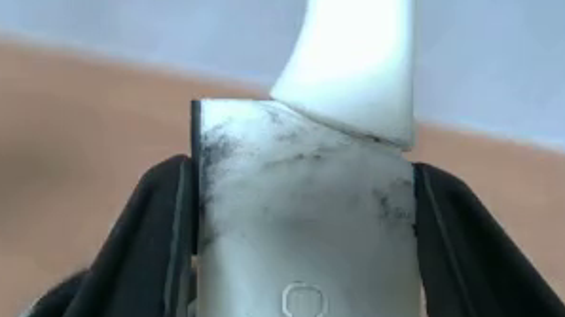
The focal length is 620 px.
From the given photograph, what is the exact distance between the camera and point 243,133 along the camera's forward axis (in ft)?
0.401

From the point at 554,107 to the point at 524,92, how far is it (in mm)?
36

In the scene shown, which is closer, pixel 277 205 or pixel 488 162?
pixel 277 205

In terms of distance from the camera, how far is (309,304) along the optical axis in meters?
0.119

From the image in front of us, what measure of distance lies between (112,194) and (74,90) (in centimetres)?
24.4

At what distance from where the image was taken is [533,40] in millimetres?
643

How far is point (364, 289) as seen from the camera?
11.9cm

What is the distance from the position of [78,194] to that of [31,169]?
8.9 cm

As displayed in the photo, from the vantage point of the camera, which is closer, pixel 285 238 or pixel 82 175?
pixel 285 238

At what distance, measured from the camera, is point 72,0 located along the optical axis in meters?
0.877

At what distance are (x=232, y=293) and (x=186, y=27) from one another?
745 millimetres

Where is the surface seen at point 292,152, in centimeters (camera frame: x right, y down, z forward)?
(0.2, -0.1, 12.1)

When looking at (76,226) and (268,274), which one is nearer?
(268,274)

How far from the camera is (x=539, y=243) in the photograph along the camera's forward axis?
23.83 inches

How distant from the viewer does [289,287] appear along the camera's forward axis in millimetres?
119

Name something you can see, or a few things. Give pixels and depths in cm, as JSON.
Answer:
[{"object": "knife", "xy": [306, 238], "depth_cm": 12.0}]

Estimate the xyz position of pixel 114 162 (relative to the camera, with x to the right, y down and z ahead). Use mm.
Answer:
(-207, 5, 755)

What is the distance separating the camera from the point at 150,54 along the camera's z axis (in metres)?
0.888
